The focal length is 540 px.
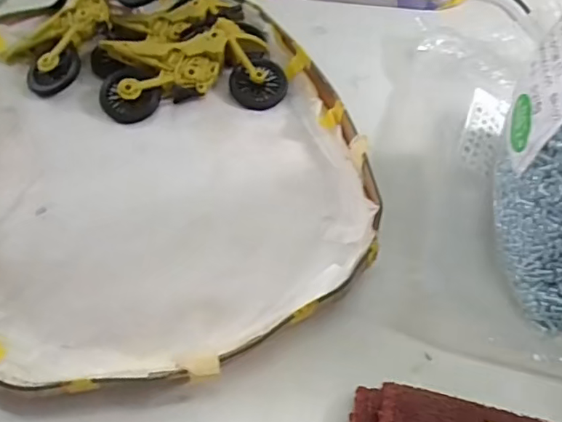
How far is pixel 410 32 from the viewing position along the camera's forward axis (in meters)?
0.409

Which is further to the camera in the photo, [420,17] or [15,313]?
[420,17]

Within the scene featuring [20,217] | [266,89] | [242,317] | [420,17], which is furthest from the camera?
[420,17]

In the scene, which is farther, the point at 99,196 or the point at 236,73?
the point at 236,73

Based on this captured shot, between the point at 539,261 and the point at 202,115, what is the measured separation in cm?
21.8

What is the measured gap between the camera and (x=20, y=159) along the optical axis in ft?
1.060

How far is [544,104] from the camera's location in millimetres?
232

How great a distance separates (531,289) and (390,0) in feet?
0.907

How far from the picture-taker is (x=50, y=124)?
34.4 cm

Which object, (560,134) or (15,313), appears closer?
(560,134)

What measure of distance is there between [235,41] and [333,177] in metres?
0.118

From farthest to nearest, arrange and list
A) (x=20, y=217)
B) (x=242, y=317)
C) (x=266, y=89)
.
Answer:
(x=266, y=89) → (x=20, y=217) → (x=242, y=317)

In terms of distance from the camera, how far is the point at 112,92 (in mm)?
350

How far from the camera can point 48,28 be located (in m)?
0.361

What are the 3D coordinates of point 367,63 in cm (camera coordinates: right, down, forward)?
(6.3, -10.8, 39.4)

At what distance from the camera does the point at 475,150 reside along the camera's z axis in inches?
12.58

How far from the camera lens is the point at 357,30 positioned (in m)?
0.421

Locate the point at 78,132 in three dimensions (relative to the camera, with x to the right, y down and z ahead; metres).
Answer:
(-0.127, -0.049, 0.339)

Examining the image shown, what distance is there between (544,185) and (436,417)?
109 mm

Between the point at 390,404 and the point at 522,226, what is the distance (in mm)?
103

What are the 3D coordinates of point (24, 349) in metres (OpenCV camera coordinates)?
(-0.115, 0.062, 0.244)

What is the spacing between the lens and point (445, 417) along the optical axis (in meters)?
0.226

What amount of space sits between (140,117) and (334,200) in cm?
13.9
